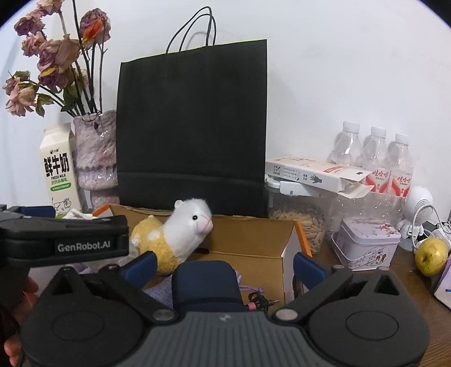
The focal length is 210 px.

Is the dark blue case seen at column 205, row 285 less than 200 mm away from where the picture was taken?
Yes
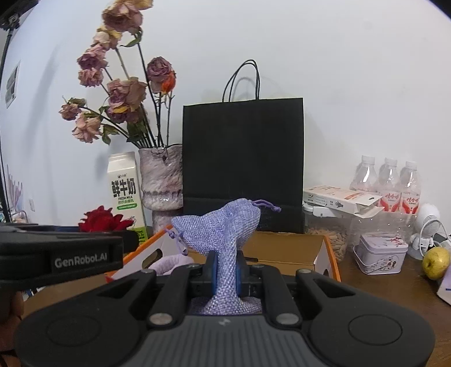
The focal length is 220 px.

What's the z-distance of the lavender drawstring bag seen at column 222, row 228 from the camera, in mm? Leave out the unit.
157
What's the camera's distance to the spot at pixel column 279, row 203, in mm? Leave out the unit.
401
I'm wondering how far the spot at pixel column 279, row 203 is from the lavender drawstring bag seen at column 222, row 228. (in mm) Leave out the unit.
265
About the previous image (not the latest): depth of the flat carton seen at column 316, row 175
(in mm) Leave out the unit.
259
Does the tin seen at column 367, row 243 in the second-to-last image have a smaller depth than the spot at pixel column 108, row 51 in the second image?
Yes
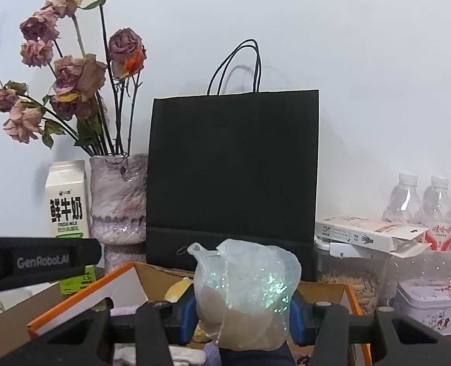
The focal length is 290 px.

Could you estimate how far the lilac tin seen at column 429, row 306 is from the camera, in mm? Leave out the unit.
292
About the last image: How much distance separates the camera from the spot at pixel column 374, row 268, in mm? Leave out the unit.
353
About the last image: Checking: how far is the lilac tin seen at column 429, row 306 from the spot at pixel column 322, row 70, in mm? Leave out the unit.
411
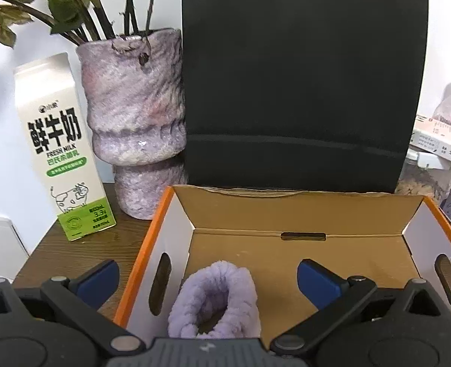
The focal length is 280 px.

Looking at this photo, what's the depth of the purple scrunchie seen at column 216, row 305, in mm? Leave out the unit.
232
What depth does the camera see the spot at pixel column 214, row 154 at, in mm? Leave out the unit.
310
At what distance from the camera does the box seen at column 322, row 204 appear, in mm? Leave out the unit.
317
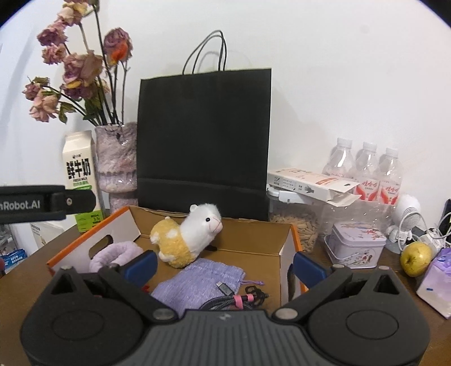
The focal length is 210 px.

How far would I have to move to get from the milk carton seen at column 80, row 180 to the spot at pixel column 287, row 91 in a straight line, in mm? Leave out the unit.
490
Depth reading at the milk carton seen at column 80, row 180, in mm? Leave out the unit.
386
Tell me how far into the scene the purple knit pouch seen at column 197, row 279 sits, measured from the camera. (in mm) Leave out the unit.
291
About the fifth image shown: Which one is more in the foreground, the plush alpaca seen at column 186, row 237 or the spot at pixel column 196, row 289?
spot at pixel column 196, row 289
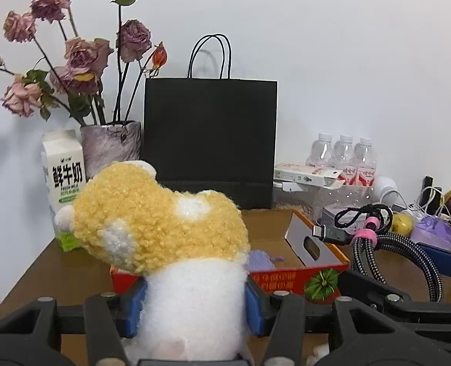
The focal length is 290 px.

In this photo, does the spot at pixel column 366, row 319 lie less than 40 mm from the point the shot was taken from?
No
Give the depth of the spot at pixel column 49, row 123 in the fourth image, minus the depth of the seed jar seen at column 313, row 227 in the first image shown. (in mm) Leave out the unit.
-55
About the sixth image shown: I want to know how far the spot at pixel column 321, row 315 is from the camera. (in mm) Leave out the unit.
94
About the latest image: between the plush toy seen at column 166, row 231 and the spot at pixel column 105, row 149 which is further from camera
spot at pixel column 105, row 149
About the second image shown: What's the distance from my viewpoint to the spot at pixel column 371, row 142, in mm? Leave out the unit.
419
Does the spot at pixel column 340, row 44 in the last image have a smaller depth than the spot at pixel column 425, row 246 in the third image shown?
No
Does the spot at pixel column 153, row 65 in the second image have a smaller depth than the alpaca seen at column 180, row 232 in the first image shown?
No
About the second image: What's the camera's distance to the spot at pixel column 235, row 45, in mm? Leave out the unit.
475
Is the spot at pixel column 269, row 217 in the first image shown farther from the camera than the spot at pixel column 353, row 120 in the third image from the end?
Yes
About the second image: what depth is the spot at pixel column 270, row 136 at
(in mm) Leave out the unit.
383
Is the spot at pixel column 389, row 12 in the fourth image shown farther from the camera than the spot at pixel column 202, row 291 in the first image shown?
Yes
